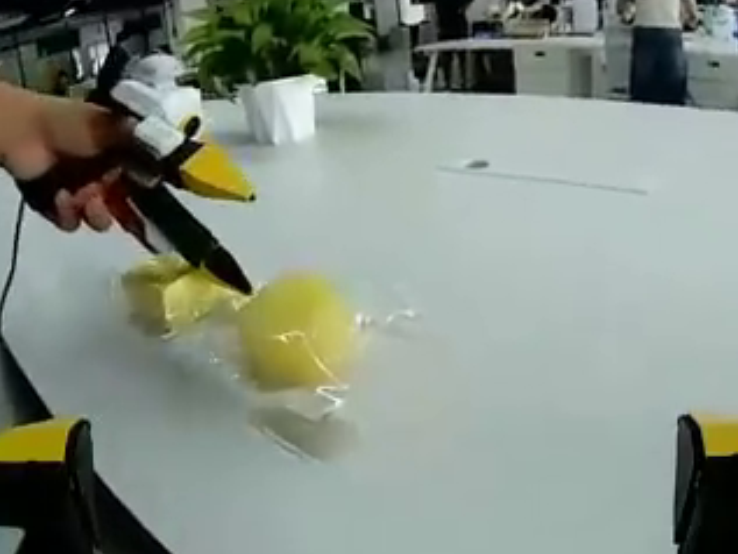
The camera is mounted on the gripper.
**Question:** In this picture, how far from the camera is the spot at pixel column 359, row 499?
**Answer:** 23.0 cm

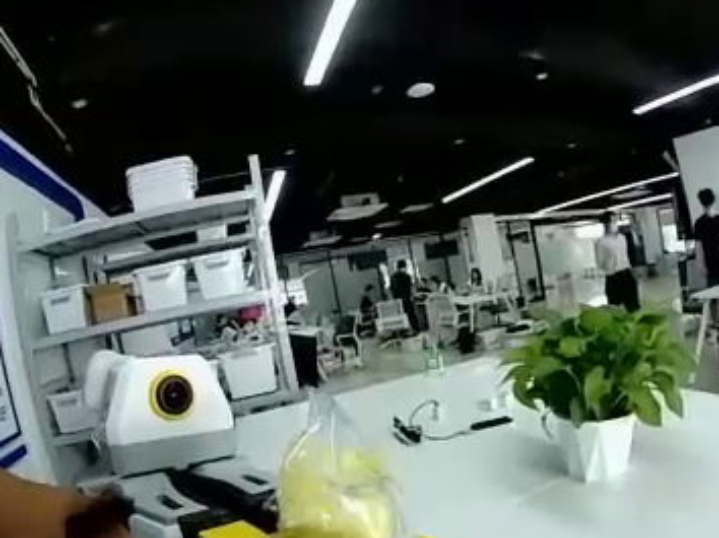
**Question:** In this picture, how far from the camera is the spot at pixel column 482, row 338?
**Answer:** 544.2 cm

